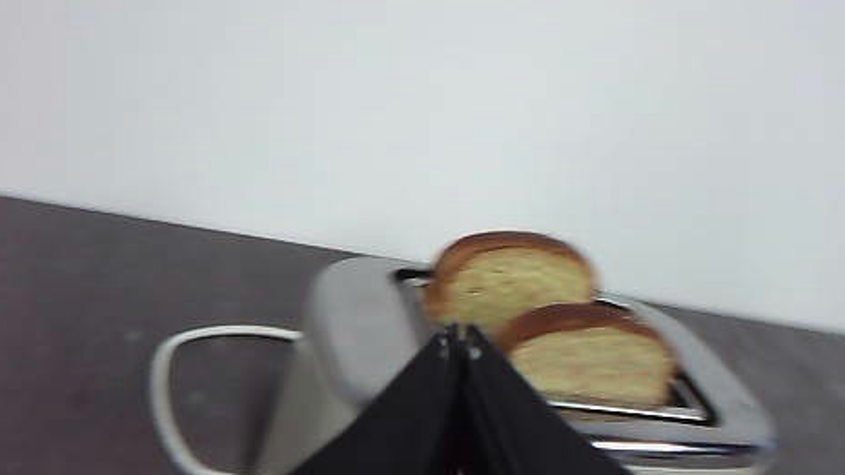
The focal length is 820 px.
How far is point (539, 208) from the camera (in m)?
0.94
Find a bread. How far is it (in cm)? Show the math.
Pixel: (494, 275)
Endpoints: (425, 309), (574, 250)
Size in the image = sqrt((574 - 425)^2 + (309 - 250)^2) = 160 px
True size ≈ 9.1 cm
Depth = focal length * true size / size in the image = 820 * 9.1 / 160 = 46.6 cm
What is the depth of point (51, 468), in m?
0.50
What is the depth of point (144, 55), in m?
0.75
